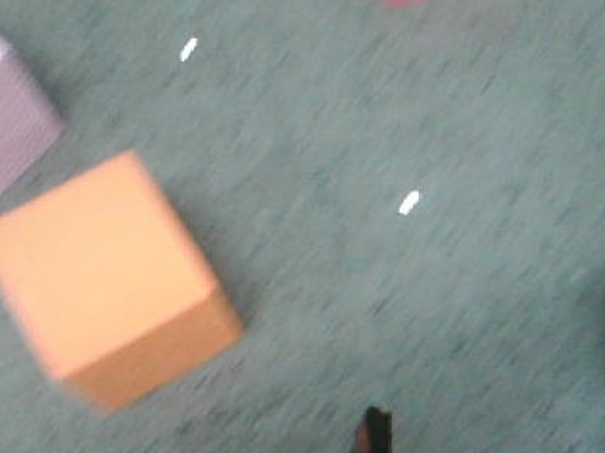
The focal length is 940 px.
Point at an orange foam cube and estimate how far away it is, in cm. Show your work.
Pixel: (110, 288)
Opposite edges: (54, 188), (163, 383)
Apparent size = √((163 - 54)² + (383 - 188)²) = 223 px
Real size ≈ 7.9 cm
Depth = focal length × real size / apparent size = 940 × 7.9 / 223 = 33.3 cm
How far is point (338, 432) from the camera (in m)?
0.35
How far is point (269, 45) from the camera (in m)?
0.40
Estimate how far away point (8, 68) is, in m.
0.34
